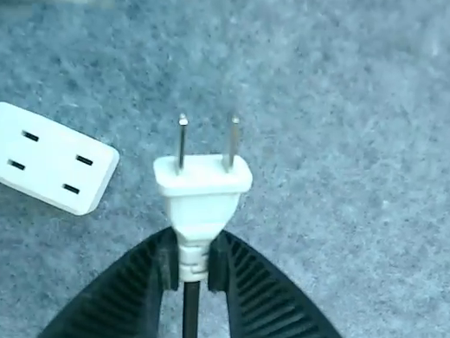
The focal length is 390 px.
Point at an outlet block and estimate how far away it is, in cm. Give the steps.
Position in the image: (43, 158)
Opposite edges: (25, 192), (56, 122)
Apparent size = √((56 - 25)² + (192 - 122)²) = 77 px
Actual size ≈ 2.9 cm
Depth = focal length · actual size / apparent size = 390 · 2.9 / 77 = 14.7 cm
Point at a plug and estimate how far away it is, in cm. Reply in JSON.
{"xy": [199, 183], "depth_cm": 10.4}
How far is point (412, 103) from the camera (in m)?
0.167
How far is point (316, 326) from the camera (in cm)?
8.7
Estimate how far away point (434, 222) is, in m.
0.181
